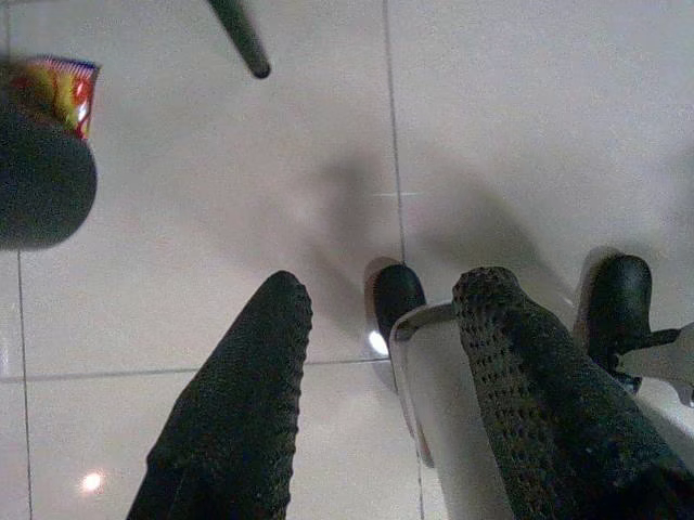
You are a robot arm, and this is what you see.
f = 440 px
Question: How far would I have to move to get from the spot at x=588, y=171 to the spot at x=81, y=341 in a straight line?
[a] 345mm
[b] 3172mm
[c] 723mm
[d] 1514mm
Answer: c

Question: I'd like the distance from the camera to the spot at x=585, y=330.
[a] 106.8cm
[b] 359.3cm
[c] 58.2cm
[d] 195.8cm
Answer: c

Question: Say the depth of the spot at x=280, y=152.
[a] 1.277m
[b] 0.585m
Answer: b

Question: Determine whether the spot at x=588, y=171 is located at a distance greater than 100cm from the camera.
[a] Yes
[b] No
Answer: b

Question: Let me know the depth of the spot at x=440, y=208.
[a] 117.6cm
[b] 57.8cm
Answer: b

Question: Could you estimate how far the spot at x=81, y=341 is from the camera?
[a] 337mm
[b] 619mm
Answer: b

